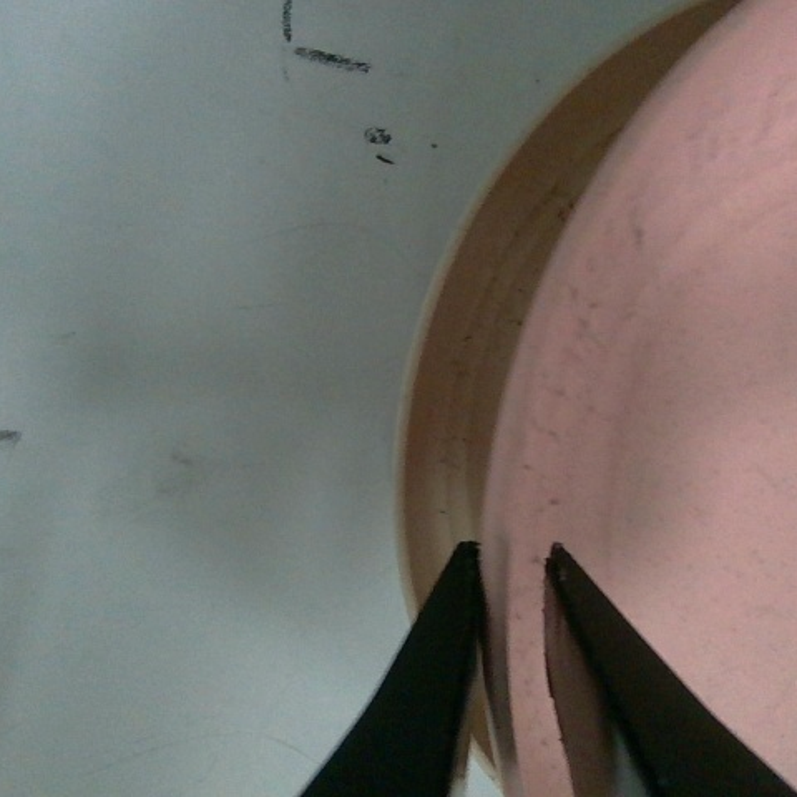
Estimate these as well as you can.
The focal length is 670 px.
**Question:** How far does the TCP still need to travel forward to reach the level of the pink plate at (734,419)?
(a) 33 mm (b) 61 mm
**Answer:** (a)

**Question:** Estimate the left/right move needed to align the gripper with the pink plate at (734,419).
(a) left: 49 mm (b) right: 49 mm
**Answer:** (b)

